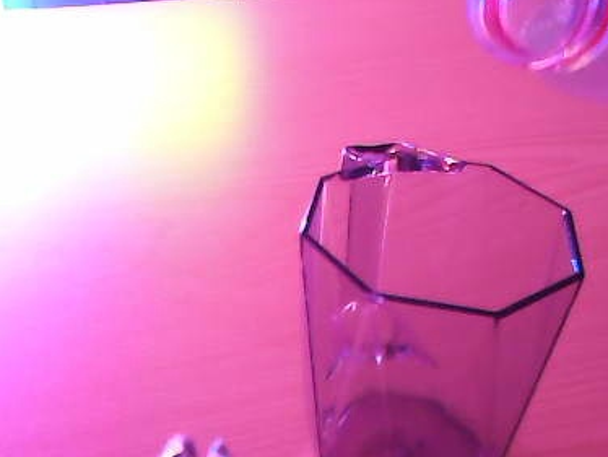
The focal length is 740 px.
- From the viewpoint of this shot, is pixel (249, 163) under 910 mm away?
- yes
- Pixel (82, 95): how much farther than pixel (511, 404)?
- 302 mm
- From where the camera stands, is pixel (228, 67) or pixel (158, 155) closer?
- pixel (158, 155)
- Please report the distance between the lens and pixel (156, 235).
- 382 mm
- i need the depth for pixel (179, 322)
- 329 mm
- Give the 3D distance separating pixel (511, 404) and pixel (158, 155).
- 293 mm
